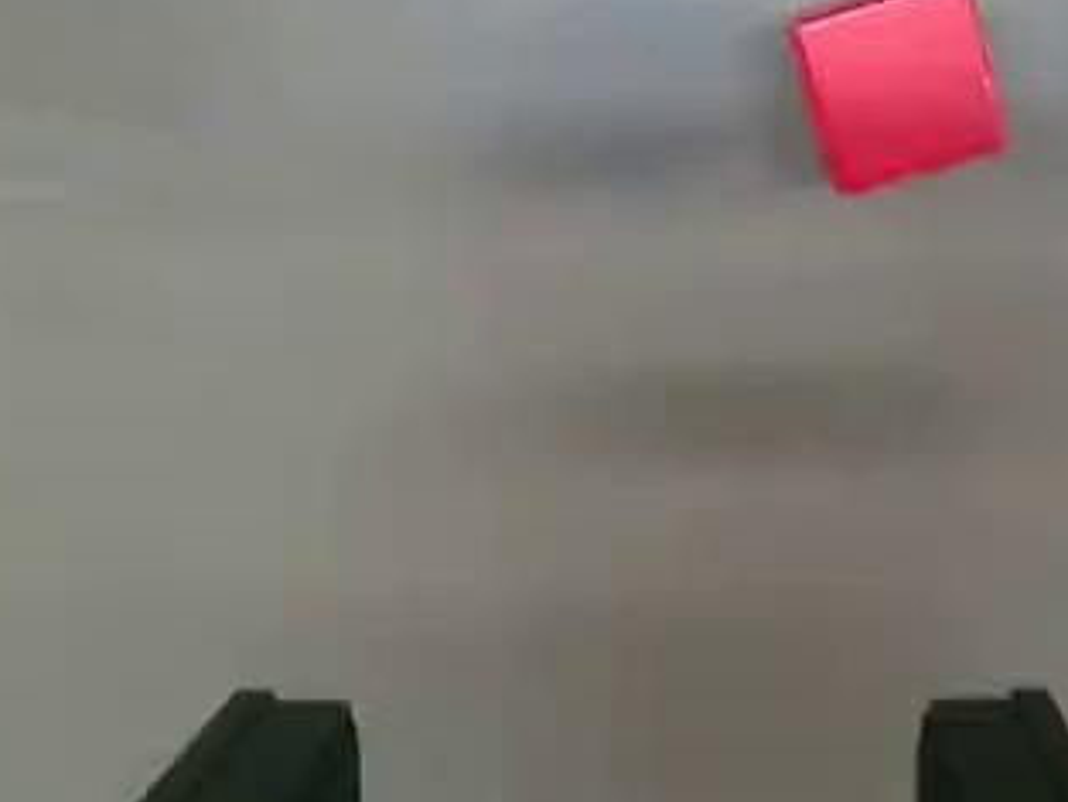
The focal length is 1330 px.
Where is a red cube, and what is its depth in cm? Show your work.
Position in the image: (899, 66)
Endpoints: (811, 106), (989, 57)
Span in the image = √((989 - 811)² + (106 - 57)²) = 185 px
True span ≈ 4.8 cm
Depth = focal length · true span / span in the image = 1330 · 4.8 / 185 = 34.5 cm
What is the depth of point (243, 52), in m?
0.46
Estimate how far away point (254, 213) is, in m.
0.47
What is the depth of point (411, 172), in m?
0.47
